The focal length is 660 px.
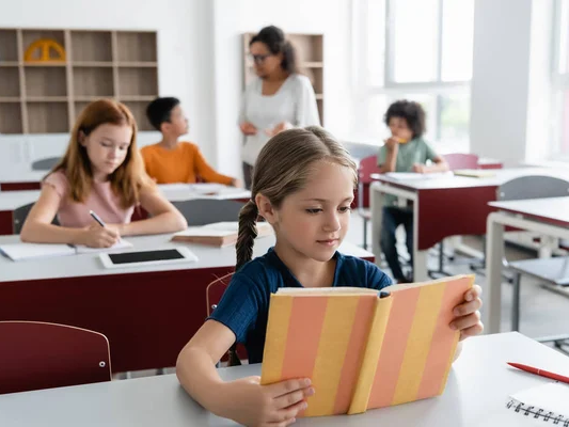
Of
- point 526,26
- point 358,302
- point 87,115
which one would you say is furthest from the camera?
point 526,26

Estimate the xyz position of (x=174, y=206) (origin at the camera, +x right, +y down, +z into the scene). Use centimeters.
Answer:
(-41, -3, 250)

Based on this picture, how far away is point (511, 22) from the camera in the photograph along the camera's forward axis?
4.63 m

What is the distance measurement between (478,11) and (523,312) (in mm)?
2531

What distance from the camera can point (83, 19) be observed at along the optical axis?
684 cm

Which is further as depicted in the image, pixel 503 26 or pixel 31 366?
pixel 503 26

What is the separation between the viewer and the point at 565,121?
4606mm

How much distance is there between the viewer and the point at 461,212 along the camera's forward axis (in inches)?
131

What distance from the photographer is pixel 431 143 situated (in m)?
6.28

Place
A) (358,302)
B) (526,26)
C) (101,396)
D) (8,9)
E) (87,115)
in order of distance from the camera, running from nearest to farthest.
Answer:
(358,302), (101,396), (87,115), (526,26), (8,9)

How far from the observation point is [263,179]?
45.6 inches

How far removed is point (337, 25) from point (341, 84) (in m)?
0.67

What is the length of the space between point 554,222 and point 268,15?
551 centimetres

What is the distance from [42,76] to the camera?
22.4ft

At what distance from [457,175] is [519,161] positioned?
112cm

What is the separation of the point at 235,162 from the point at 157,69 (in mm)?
1290

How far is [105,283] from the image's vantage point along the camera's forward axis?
175 cm

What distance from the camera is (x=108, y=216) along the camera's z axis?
7.88 ft

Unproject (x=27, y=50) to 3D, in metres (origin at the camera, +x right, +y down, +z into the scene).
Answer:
(-2.60, -1.64, 6.69)

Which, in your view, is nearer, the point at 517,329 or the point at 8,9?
the point at 517,329

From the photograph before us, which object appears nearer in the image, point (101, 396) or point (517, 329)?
point (101, 396)

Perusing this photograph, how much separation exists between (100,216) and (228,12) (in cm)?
517

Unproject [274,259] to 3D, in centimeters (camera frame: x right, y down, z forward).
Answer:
(-2, 8, 117)
